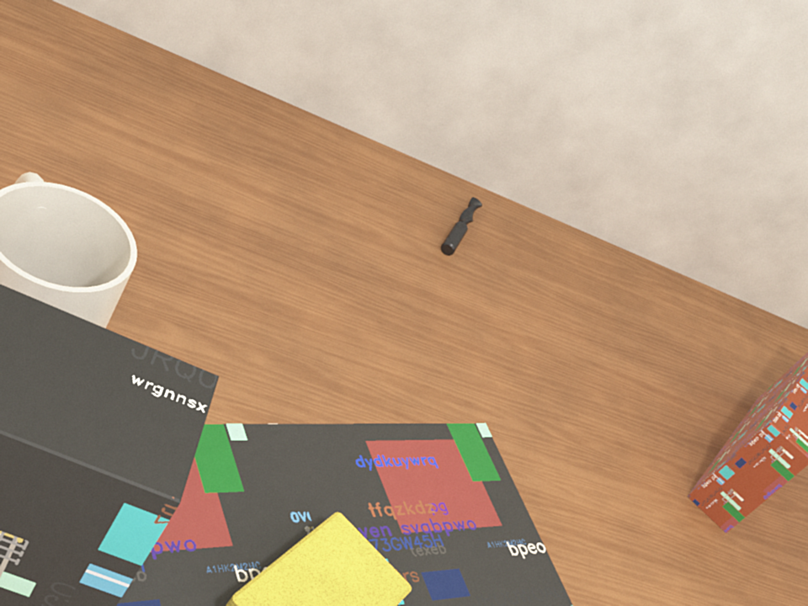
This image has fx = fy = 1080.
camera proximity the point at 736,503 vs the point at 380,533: the point at 380,533
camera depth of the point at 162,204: 28.7 in
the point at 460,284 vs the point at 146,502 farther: the point at 460,284
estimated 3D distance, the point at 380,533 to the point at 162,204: 10.7 in
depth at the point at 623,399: 32.8 in
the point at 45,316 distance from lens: 15.5 in
